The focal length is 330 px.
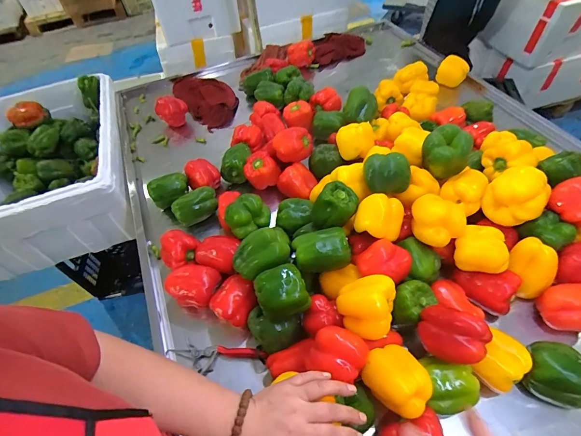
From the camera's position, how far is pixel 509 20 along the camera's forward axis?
1.813 m

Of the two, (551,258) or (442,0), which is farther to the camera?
(442,0)

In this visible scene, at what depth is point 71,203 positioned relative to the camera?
31.99 inches

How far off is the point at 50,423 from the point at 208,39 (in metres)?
1.569

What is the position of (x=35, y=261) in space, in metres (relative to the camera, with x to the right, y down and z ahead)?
(-0.718, 0.123, 0.930)

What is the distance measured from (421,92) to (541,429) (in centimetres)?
78.1

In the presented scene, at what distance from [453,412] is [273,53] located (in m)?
1.199

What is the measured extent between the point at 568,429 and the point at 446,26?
181.8cm

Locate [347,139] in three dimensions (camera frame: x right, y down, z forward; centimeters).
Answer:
(12.6, -17.4, 72.6)

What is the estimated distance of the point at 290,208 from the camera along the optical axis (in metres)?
0.686

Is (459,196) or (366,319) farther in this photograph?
(459,196)

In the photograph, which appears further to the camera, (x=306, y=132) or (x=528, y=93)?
(x=528, y=93)

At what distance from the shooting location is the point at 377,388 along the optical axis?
450 mm

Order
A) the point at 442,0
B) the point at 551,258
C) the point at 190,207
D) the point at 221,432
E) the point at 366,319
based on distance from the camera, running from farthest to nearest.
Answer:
the point at 442,0 > the point at 190,207 > the point at 551,258 > the point at 366,319 > the point at 221,432

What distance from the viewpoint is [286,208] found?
686 millimetres

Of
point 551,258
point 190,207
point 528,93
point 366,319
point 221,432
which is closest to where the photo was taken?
point 221,432

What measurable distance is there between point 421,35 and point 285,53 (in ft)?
3.358

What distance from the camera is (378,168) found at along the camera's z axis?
1.996 ft

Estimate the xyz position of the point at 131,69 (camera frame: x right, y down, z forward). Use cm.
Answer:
(-120.0, -112.3, 249.5)

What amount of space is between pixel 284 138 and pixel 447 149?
0.337m

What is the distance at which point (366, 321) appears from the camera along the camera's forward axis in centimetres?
48.2

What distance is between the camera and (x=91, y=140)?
1.036 m

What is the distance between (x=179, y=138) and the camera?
100.7 centimetres
